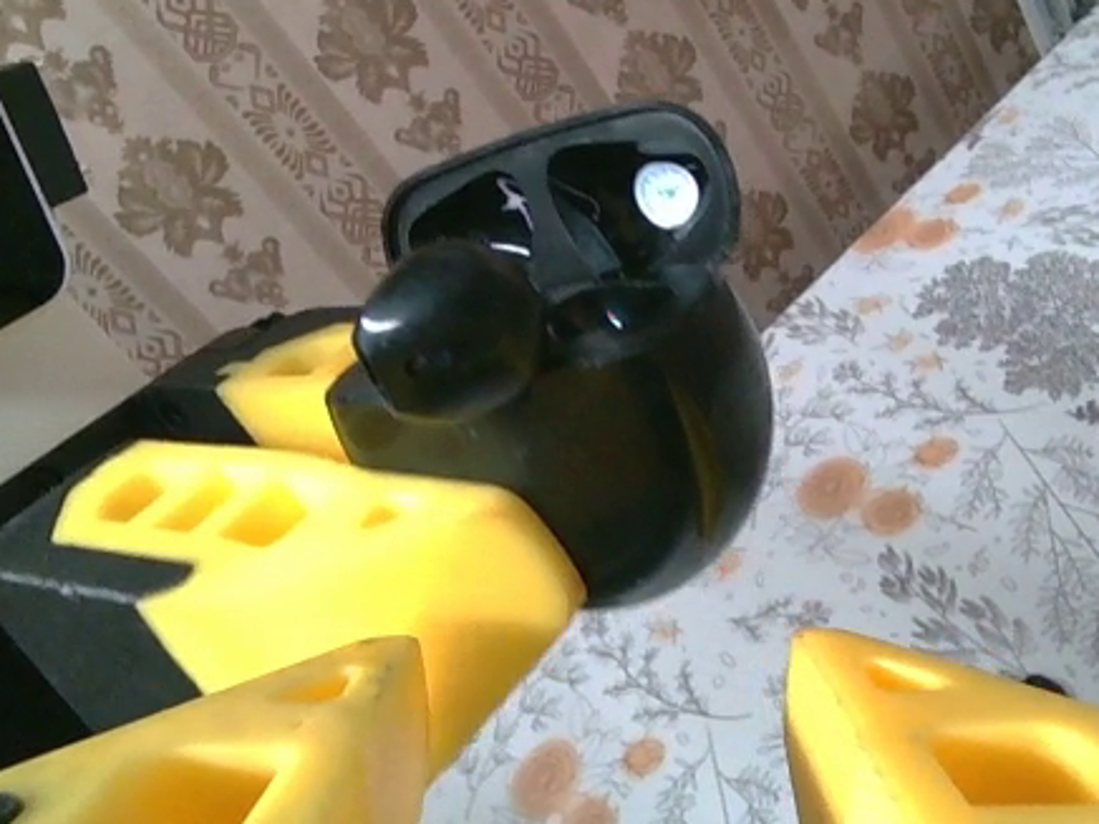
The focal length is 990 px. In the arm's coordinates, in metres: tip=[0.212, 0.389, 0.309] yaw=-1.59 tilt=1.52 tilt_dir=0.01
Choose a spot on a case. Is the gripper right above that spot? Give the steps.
Case: at (638, 432)
Going straight down, the gripper lands: below the image
Error right in the image ~ 0.015 m
Error up in the image ~ 0.005 m
Image right, in the arm's axes = (cos(yaw), sin(yaw)) = (cos(-1.59), sin(-1.59)) = (-0.019, -1.000)
Image up, in the arm's axes = (-sin(yaw), cos(yaw)) = (1.000, -0.019)
Move = error right * image right + error up * image up = 0.015 * (-0.019, -1.000) + 0.005 * (1.000, -0.019) = (0.005, -0.015) m
Goal = tip + move = (0.212, 0.389) + (0.005, -0.015) = (0.217, 0.374) m
Distance to move = sqrt(0.005**2 + (-0.015)**2) = 0.016 m
Lined up (within 0.02 m)? 0.016 < 0.02, so yes
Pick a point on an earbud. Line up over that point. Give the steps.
Earbud: at (449, 331)
Going straight down, the gripper lands: below the image
Error right in the image ~ 0.008 m
Error up in the image ~ 0.005 m
Image right, in the arm's axes = (cos(yaw), sin(yaw)) = (cos(-1.59), sin(-1.59)) = (-0.019, -1.000)
Image up, in the arm's axes = (-sin(yaw), cos(yaw)) = (1.000, -0.019)
Move = error right * image right + error up * image up = 0.008 * (-0.019, -1.000) + 0.005 * (1.000, -0.019) = (0.005, -0.008) m
Goal = tip + move = (0.212, 0.389) + (0.005, -0.008) = (0.217, 0.381) m
Distance to move = sqrt(0.005**2 + (-0.008)**2) = 0.009 m
Lined up before moving (within 0.02 m)? 0.009 < 0.02, so yes
